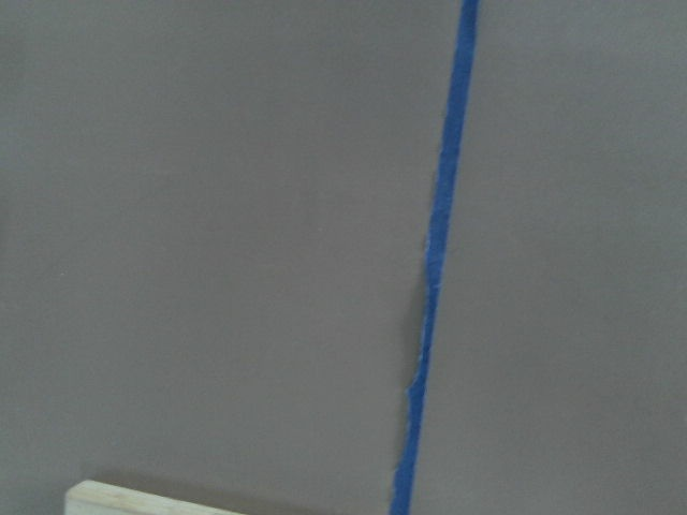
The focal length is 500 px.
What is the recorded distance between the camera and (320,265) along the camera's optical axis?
0.875 ft

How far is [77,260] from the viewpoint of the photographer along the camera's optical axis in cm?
30.3

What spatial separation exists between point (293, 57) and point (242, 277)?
0.408 feet

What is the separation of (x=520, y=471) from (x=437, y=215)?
0.132m

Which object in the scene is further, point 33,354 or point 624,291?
point 33,354

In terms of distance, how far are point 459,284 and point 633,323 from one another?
0.081 meters

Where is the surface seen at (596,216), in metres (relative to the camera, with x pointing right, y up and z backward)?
(0.119, 0.019, -0.235)

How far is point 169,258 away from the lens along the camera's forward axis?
0.289m

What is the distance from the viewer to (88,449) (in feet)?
0.986

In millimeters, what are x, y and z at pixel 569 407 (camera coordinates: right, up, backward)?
(107, -72, -237)

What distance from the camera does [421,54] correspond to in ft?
0.836

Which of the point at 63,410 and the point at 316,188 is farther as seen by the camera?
the point at 63,410

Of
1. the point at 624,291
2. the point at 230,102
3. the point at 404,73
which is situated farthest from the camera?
the point at 230,102

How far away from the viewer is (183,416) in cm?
28.6

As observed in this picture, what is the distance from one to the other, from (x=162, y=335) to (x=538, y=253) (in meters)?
0.211

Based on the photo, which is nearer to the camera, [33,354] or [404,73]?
[404,73]

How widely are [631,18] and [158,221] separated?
26.7cm

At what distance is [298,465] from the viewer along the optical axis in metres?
0.269

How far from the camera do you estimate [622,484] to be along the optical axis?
231 mm

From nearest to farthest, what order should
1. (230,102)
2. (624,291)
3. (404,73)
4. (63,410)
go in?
(624,291) → (404,73) → (230,102) → (63,410)

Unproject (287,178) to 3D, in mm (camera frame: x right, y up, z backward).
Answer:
(-32, 42, -271)

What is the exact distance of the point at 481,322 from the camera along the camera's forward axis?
247 millimetres

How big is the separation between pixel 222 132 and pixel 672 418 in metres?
0.268
